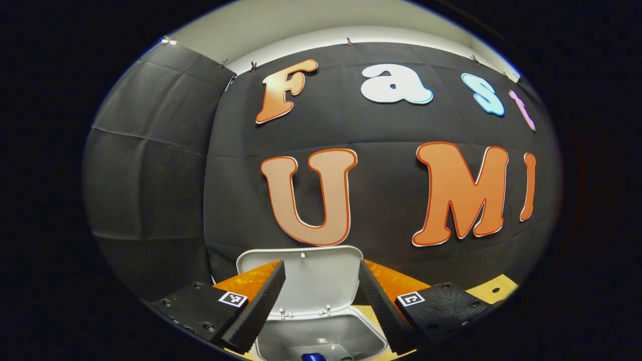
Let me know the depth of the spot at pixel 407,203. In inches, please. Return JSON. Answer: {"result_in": 14.4}
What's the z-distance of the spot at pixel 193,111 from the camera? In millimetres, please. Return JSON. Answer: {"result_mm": 550}
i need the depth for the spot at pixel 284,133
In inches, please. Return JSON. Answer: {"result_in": 19.7}
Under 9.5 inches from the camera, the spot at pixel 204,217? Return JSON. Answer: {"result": false}
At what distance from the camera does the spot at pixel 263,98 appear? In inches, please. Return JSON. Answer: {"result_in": 22.6}
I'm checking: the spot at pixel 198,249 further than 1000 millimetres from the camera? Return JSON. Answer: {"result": false}
